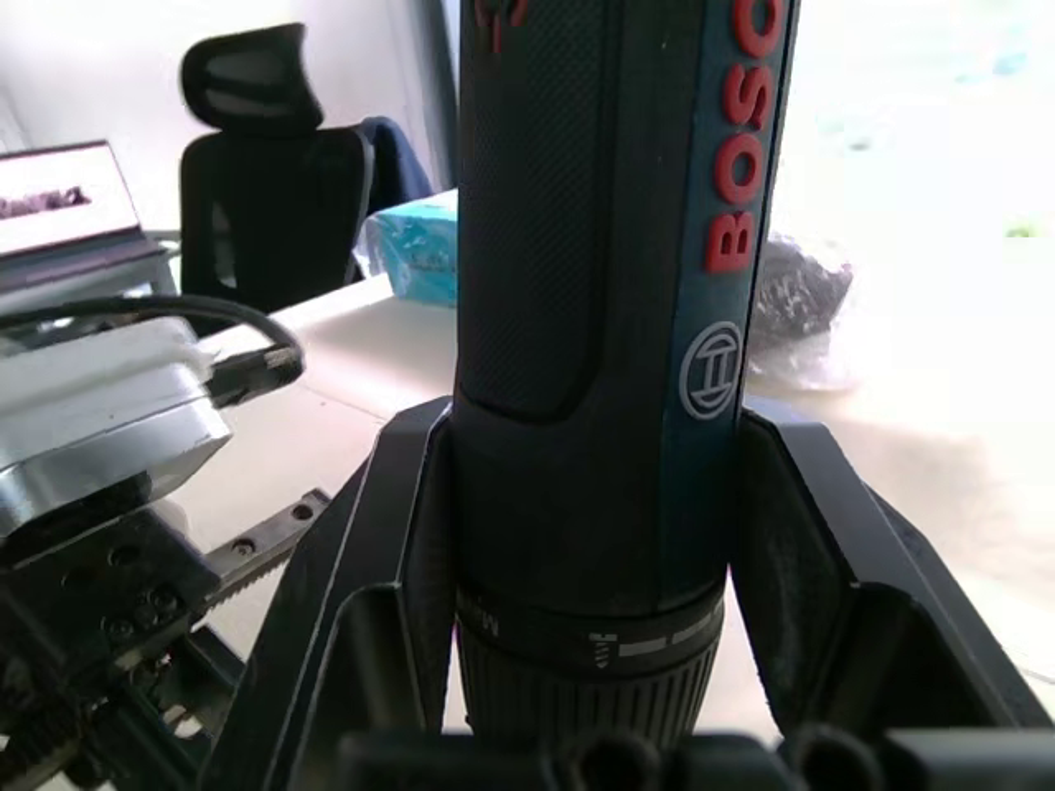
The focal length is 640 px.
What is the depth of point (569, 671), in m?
0.08
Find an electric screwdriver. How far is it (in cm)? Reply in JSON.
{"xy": [620, 119], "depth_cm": 5.9}
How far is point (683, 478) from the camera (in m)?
0.07
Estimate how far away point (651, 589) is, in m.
0.07
